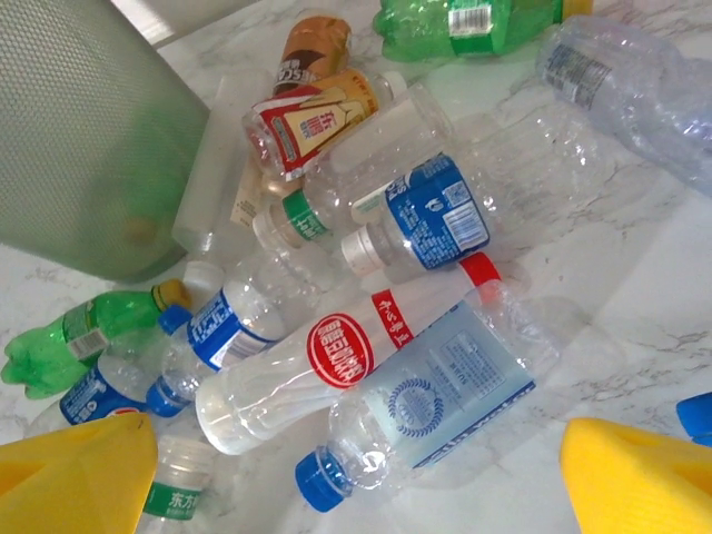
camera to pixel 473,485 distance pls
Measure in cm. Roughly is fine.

25

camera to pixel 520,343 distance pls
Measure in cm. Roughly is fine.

22

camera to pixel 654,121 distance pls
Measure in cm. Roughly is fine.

24

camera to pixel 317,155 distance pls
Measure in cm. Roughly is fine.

32

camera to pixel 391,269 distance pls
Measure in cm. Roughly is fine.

30

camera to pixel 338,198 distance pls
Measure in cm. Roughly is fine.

31

